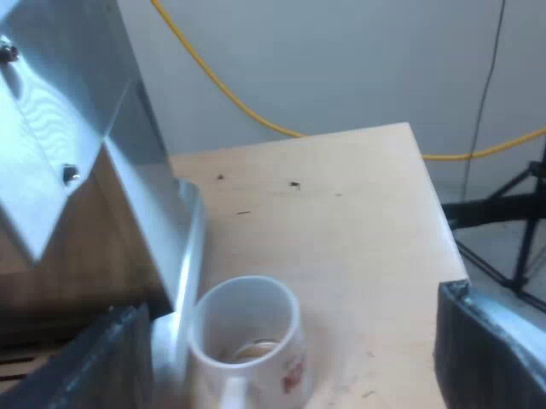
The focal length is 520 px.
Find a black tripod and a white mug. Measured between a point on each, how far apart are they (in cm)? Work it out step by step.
Black tripod: at (512, 213), depth ≈ 123.9 cm
White mug: at (247, 341), depth ≈ 42.8 cm
Gap across the image ≈ 58.3 cm
Depth gap = 123.9 - 42.8 = 81.1 cm
Straight-line distance = √(gap across the image² + depth gap²) = √(58.3² + 81.1²) = 99.9 cm
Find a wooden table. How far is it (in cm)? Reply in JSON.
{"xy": [341, 231], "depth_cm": 55.7}
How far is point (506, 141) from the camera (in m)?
1.039
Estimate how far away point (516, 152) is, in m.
1.064
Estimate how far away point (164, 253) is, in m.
0.439
